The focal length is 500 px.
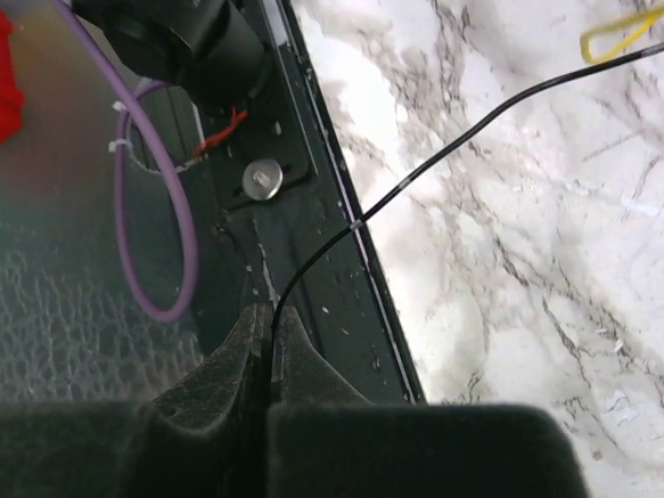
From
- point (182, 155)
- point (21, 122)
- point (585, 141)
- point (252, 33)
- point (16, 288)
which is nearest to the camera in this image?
point (585, 141)

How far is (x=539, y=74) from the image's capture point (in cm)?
29.5

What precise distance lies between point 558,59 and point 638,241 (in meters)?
0.112

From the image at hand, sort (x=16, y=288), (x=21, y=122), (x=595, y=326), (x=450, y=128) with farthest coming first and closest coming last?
(x=21, y=122), (x=16, y=288), (x=450, y=128), (x=595, y=326)

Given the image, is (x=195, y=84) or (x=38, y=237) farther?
(x=38, y=237)

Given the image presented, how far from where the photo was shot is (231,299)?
1.073 ft

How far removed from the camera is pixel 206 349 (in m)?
0.326

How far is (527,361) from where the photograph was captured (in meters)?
0.265

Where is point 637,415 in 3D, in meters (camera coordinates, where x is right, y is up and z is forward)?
(0.145, -0.079, 0.245)

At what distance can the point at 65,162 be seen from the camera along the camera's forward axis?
41.0 cm

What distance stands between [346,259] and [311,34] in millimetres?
169

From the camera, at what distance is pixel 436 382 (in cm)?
27.7

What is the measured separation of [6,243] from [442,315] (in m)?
0.378

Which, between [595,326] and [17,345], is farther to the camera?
[17,345]

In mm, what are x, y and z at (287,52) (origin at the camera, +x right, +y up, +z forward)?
(-32, 141, 354)

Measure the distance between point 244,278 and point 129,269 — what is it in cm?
9.2

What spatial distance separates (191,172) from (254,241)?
3.11 inches

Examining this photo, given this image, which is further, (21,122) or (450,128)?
(21,122)

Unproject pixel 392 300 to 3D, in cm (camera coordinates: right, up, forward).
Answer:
(3.5, -3.0, 29.5)

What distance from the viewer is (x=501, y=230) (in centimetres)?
28.4

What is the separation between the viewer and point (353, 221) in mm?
313

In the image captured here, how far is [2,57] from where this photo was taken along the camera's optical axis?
0.448 metres

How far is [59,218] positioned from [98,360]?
0.131 meters
